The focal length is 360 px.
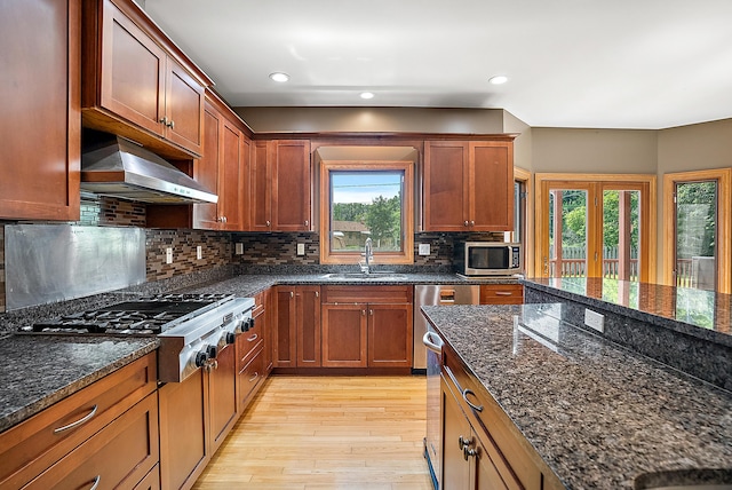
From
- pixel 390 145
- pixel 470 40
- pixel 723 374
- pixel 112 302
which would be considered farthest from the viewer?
pixel 390 145

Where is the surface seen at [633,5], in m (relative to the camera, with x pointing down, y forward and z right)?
(-1.40, 2.12, 1.56)

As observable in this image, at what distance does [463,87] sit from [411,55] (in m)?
0.78

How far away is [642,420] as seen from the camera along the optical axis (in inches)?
29.3

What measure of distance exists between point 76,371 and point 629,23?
10.9ft

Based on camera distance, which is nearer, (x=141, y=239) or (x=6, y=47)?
(x=6, y=47)

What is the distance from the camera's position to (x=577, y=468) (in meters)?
0.59

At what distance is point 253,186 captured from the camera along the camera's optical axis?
11.1ft

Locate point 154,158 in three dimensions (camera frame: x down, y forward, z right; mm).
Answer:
(-472, 1988, -1154)

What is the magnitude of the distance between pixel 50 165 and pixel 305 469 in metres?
1.83

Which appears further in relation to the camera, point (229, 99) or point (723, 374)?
point (229, 99)

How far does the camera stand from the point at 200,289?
276cm

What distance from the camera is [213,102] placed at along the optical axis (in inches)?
101

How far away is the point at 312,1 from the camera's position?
6.82ft

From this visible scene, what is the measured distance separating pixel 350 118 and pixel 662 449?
355 centimetres

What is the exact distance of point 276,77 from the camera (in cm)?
304

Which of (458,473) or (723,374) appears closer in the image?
(723,374)

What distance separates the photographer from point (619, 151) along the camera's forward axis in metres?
4.37

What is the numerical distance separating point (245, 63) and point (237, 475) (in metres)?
2.79

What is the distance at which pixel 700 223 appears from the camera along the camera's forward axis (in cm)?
423

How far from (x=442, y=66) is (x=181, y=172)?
82.4 inches

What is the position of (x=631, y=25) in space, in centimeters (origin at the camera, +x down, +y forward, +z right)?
(-141, 233, 171)

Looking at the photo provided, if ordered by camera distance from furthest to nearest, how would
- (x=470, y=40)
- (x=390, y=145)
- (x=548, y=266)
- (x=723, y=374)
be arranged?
(x=548, y=266), (x=390, y=145), (x=470, y=40), (x=723, y=374)
